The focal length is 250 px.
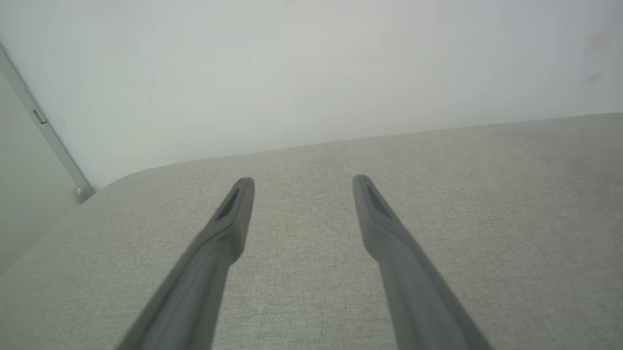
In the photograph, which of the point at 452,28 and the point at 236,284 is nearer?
the point at 236,284

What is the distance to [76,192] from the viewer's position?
70.5 cm

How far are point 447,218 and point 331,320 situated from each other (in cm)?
15.4

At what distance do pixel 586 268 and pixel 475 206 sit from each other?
98mm

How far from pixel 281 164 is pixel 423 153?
0.22m

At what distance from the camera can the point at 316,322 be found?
0.628ft

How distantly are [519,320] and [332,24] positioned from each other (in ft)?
1.82

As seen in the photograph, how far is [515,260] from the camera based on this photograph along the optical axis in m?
0.20

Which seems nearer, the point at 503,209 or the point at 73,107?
the point at 503,209

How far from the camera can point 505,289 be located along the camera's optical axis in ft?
0.62

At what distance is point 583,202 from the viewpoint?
241 millimetres

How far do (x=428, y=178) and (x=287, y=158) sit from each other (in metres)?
0.23

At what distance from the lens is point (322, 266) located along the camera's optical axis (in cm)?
22.9

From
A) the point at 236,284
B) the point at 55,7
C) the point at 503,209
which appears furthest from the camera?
the point at 55,7

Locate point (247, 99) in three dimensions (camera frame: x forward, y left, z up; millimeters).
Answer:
(598, 152, 183)

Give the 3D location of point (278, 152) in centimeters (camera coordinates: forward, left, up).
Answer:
(45.7, 5.9, 4.1)

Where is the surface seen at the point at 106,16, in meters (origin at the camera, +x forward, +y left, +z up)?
(0.502, 0.435, 0.337)

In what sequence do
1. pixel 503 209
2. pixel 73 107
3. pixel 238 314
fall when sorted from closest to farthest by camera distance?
pixel 238 314 → pixel 503 209 → pixel 73 107

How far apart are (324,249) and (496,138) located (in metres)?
0.34

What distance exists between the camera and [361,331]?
182mm

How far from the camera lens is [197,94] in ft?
1.94

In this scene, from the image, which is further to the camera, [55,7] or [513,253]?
[55,7]

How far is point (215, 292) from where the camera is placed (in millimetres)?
72
